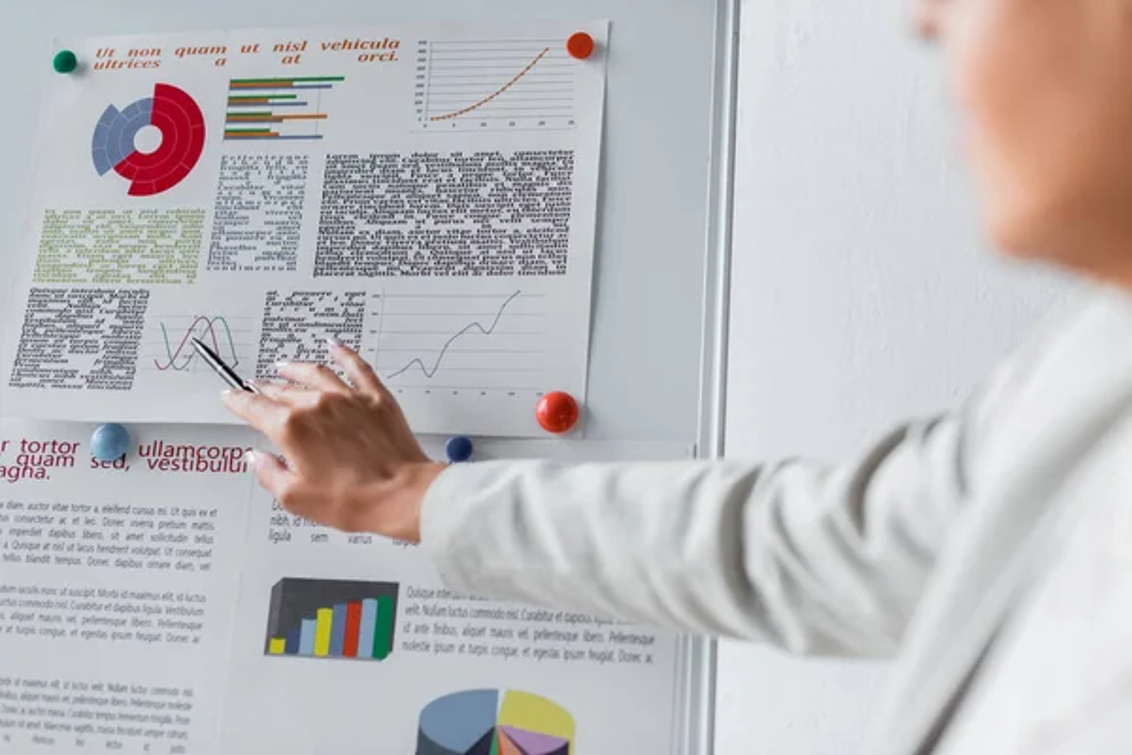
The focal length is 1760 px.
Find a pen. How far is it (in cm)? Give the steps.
Pixel: (221, 367)
Edges: (193, 340), (257, 391)
Size in the image = √((257 - 193)² + (391 - 340)²) = 82 px
Physical size ≈ 5.2 cm
Distance from the camera = focal length × physical size / size in the image = 1760 × 5.2 / 82 = 111.6 cm
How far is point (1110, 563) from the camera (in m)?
0.70
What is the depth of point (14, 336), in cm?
118.4
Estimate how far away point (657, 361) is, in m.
1.10
